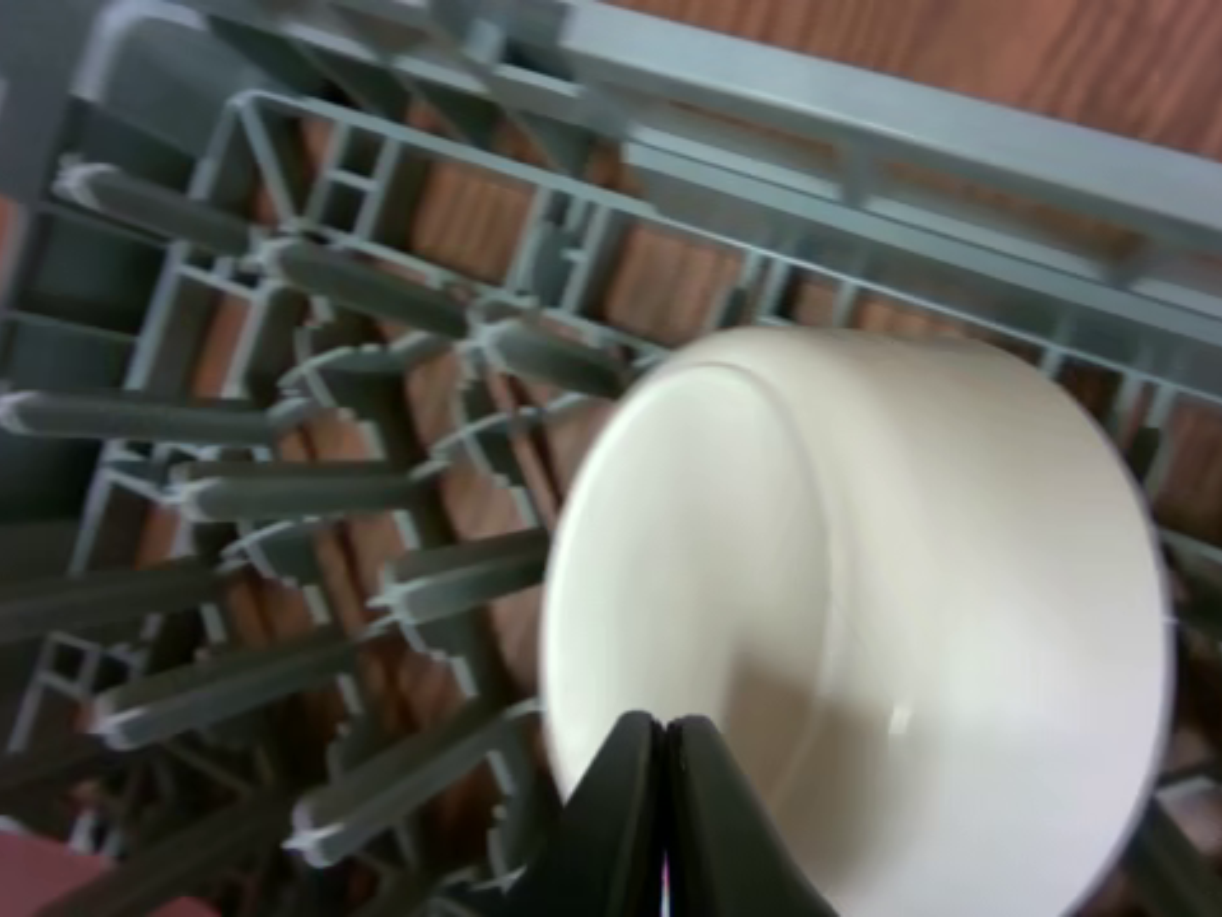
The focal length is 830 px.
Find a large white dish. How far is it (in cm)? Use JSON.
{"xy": [854, 576], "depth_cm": 11.2}
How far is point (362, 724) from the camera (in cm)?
24.2
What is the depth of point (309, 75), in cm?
25.3
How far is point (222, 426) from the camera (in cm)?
24.1
